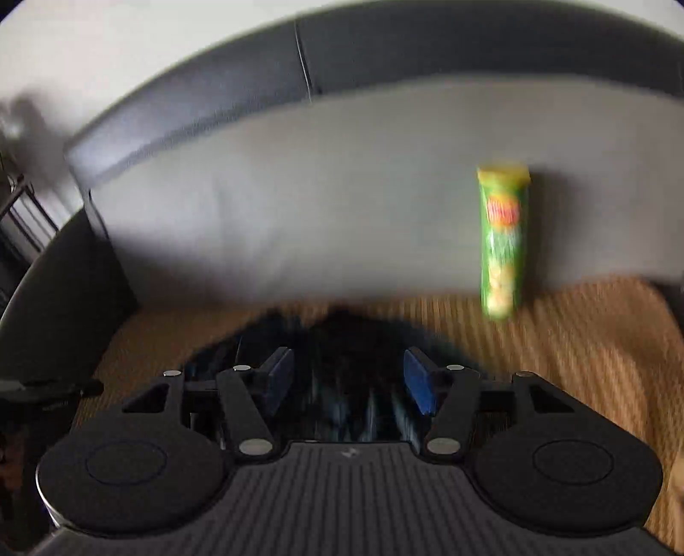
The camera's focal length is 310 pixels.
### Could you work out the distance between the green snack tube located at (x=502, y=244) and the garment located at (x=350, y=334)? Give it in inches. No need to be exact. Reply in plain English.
About 9 inches.

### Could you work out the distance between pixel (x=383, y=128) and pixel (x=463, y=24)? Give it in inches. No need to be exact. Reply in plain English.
About 6 inches.

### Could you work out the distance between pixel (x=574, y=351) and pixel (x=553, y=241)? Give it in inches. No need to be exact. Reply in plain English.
About 6 inches.

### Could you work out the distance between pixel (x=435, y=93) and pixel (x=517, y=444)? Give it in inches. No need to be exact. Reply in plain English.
About 14 inches.

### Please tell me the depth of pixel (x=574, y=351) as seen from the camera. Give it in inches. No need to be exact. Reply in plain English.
Somewhere near 13 inches.

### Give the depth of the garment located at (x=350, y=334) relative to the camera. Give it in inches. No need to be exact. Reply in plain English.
The depth is 17 inches.

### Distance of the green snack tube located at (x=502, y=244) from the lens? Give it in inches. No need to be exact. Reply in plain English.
Approximately 14 inches.

